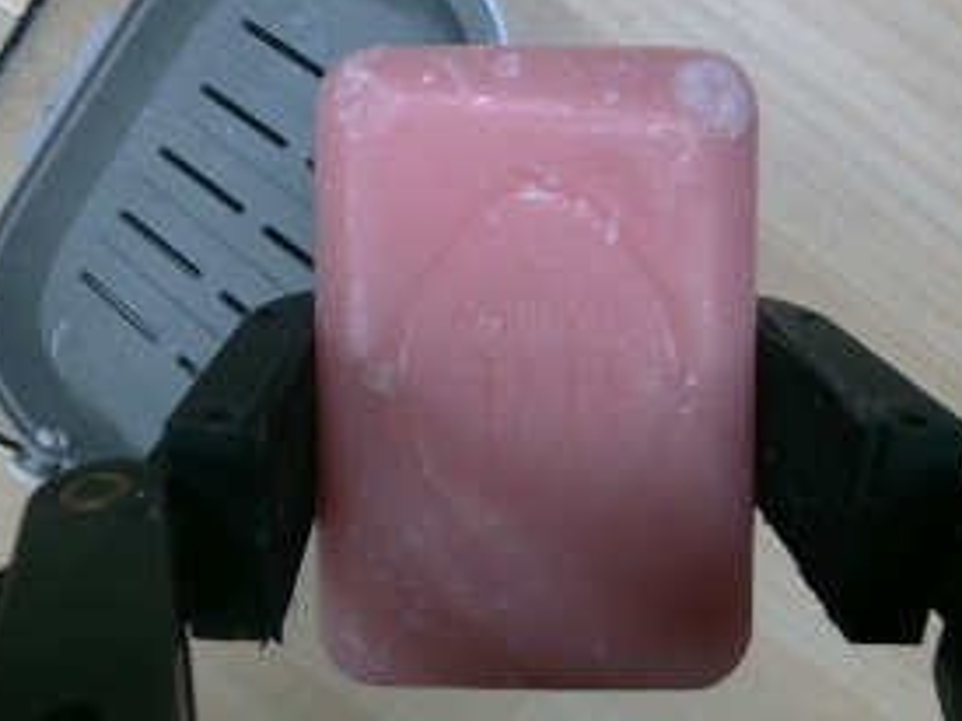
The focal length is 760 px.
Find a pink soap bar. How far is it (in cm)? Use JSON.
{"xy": [533, 173], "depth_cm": 8.2}
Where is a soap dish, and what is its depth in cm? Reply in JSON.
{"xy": [106, 225], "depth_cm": 16.5}
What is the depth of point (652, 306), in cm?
8.3
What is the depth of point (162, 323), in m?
0.164
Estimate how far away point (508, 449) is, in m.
0.084
